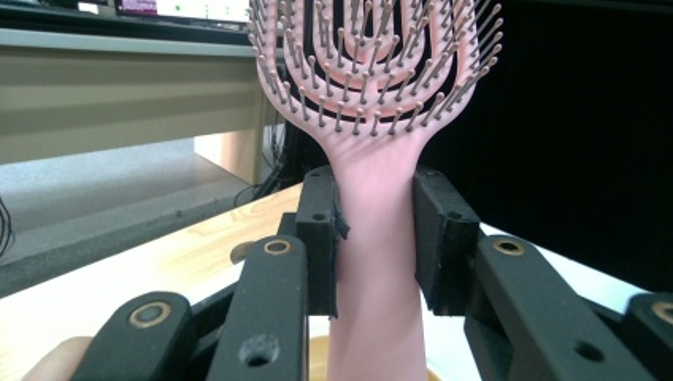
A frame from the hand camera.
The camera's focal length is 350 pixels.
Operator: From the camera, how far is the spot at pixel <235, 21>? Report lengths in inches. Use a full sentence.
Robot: The spot at pixel <235, 21> sits 73.2 in from the camera.
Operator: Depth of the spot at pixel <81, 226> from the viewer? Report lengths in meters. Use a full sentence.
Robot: The z-distance from the camera to the spot at pixel <81, 226> is 1.376 m.
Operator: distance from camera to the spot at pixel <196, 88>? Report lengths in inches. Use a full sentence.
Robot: The spot at pixel <196, 88> lies at roughly 55.6 in from the camera.
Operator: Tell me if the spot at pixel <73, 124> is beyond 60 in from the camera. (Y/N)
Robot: N.
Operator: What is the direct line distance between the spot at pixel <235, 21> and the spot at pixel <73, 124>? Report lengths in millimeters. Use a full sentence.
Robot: The distance of the spot at pixel <235, 21> from the spot at pixel <73, 124> is about 1054 mm.
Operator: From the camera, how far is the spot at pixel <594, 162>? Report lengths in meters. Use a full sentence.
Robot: The spot at pixel <594, 162> lies at roughly 0.507 m from the camera.
